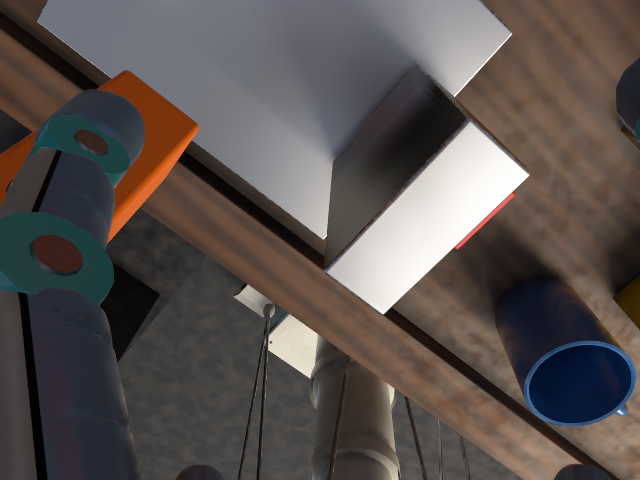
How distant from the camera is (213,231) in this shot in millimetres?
489

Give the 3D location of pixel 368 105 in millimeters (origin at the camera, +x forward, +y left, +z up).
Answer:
(415, -38, 104)

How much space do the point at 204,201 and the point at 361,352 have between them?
215 millimetres

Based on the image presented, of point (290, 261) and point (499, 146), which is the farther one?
point (290, 261)

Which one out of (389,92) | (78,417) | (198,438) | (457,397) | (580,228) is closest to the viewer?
(78,417)

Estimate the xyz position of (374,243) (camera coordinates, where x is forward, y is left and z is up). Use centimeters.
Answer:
(25.6, -2.6, -0.2)

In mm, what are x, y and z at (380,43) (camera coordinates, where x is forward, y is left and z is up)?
(396, -45, 145)

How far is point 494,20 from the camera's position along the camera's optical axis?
1.267 feet

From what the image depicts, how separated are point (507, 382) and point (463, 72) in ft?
1.139

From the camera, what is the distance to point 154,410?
1782 millimetres

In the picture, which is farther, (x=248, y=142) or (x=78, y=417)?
(x=248, y=142)

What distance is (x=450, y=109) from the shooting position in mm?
258

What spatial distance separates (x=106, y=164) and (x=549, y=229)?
1.607ft

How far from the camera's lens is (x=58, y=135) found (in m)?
0.081

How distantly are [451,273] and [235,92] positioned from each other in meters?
0.270

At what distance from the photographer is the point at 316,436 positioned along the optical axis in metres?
0.912

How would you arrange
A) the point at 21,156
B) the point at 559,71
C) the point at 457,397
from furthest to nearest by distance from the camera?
the point at 457,397 > the point at 559,71 > the point at 21,156

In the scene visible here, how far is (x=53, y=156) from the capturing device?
0.254 feet

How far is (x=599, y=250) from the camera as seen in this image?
0.512 m

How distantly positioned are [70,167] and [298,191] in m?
0.372

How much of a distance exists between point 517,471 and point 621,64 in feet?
1.417

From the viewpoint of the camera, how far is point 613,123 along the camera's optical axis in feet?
1.514

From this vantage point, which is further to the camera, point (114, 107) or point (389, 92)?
point (389, 92)
